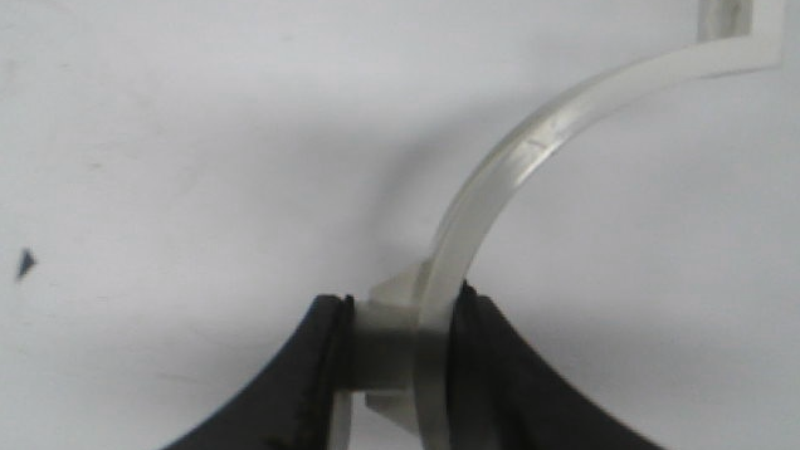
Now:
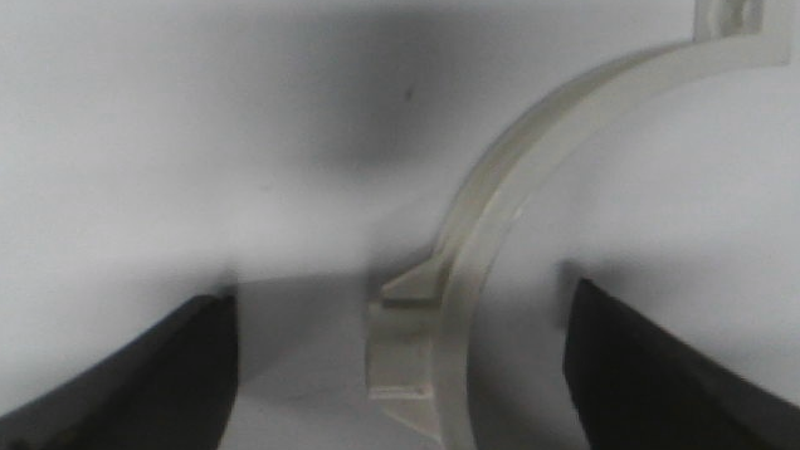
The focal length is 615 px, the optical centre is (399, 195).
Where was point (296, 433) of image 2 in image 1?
out of view
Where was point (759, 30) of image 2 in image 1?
moved
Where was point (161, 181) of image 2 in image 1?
out of view
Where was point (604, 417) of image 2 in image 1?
on the gripper
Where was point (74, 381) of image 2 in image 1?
on the gripper
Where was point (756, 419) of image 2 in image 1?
on the gripper
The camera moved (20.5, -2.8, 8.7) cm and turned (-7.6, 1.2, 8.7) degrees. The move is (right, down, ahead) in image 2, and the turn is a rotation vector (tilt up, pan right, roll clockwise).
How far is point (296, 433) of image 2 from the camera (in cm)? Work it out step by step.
Same point in image 1: out of view, so can't triangulate
Estimated depth ~ 13.1 cm
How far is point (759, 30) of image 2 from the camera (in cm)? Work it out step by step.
Same point in image 1: it moved, so can't triangulate
Estimated depth ~ 11.3 cm
